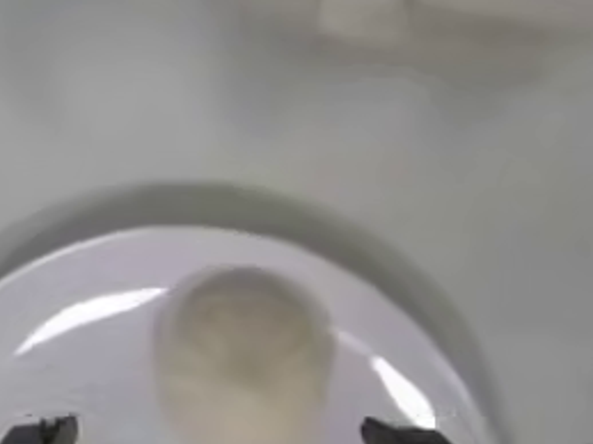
Prompt: How far apart are pixel (156, 275) and pixel (307, 154) in real space, point to point? In cm, please. Just the number.
Response: 10.0

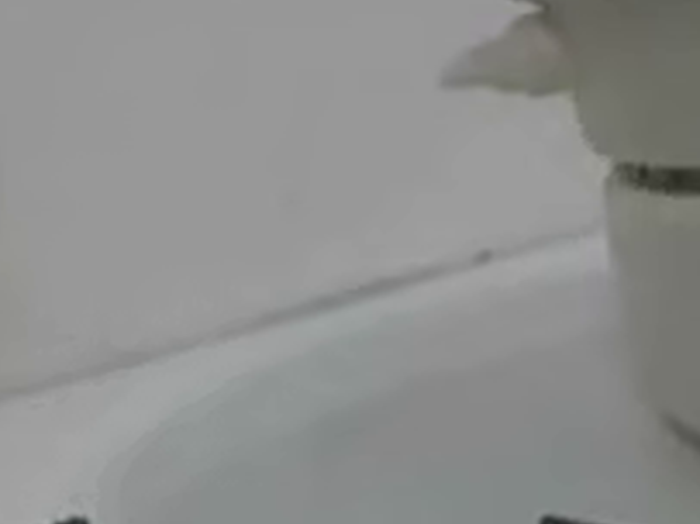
Prompt: How far apart are pixel (687, 311) and pixel (146, 191) in real space, point to point? In cm, please. Just the number.
Response: 43.2

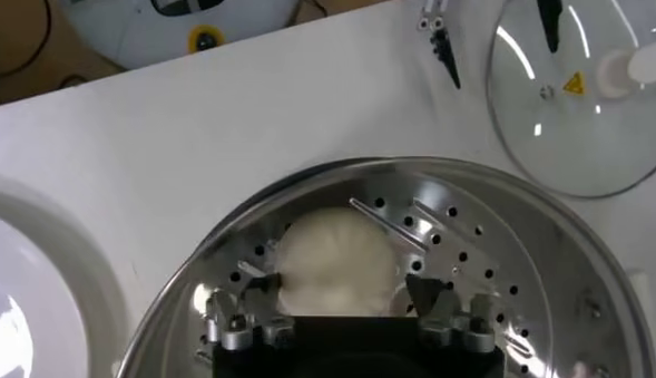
Prompt: How far apart are pixel (75, 172) and pixel (383, 81) in real space, point to point? In cm, please. Just the number.
Response: 32.6

